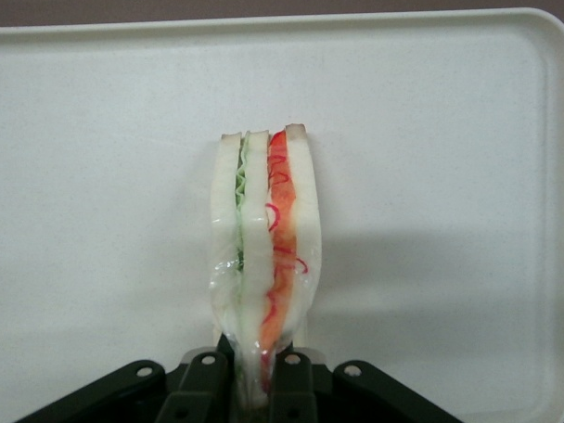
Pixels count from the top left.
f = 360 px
The wedge at pixel x=267, y=259 lies at roughly 135 millimetres from the camera.
The point at x=21, y=261 sits 210 millimetres from the camera.
Measured from the camera, the point at x=274, y=223 is 139 millimetres away.
Looking through the camera, the point at x=450, y=256 is about 218 millimetres away.
Looking through the camera, the point at x=234, y=122 is about 208 millimetres away.
Seen from the camera, the point at x=49, y=163 lies at a depth of 206 millimetres.
By my estimate, the point at x=67, y=363 is 215 millimetres from the camera.
Looking through the camera, the point at x=134, y=317 is about 214 millimetres away.
